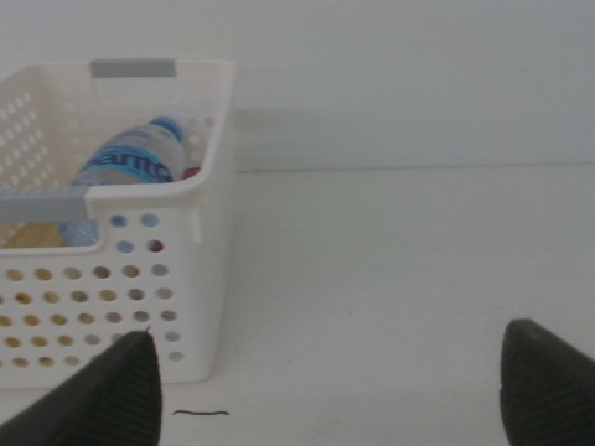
> What's the camera depth reading for the dustbin at pixel 182,265? I need it in inches. Round it.
12 inches.
> From the camera, how far is the spot at 72,30? I need it in inches. Round it.
22 inches.
> Kindly provide the distance between the dustbin at pixel 182,265 and the spot at 251,332. I need it in inches. Round it.
4 inches.
